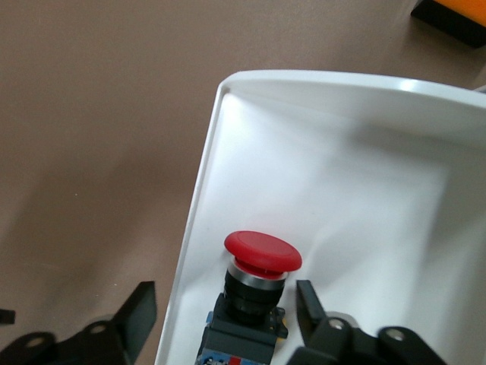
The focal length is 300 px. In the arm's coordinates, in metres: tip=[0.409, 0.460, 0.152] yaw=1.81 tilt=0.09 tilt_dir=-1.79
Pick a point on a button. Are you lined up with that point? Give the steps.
Button: pixel (261, 283)
Going straight down, the gripper lands at: (225, 290)
Error right in the image: about 0.020 m
Error up in the image: about 0.015 m
Image right, in the arm's axes = (cos(yaw), sin(yaw)) = (cos(1.81), sin(1.81)) = (-0.237, 0.972)
Image up, in the arm's axes = (-sin(yaw), cos(yaw)) = (-0.972, -0.237)
Move = error right * image right + error up * image up = 0.020 * (-0.237, 0.972) + 0.015 * (-0.972, -0.237) = (-0.019, 0.016) m
New position = tip + move = (0.409, 0.460) + (-0.019, 0.016) = (0.390, 0.476) m
Distance to move = sqrt((-0.019)^2 + 0.016^2) = 0.025 m
Lined up (within 0.02 m)? 0.025 >= 0.02, so no
